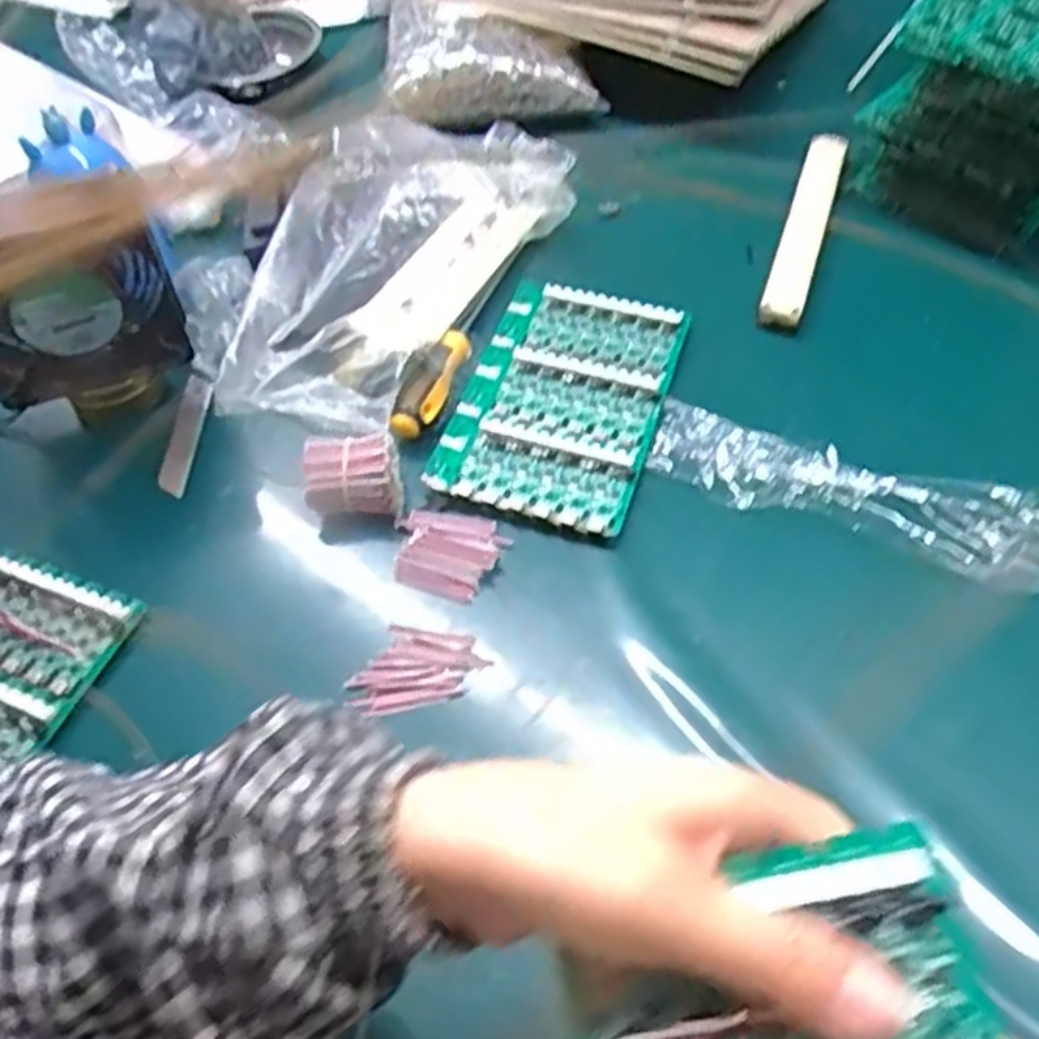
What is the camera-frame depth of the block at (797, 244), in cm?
67.3
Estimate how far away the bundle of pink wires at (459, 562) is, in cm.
54.2
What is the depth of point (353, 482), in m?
0.54
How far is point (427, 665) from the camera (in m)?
0.50
